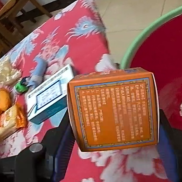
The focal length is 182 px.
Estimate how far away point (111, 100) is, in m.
0.097
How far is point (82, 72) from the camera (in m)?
0.260
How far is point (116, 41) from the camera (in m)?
1.163
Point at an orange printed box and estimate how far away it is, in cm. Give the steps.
Pixel: (114, 110)
Edge pixels: (69, 114), (158, 105)
Apparent span = √((158 - 69)² + (114 - 105)²) = 89 px
Physical span ≈ 5.0 cm
Distance = focal length × physical span / apparent span = 182 × 5.0 / 89 = 10.2 cm
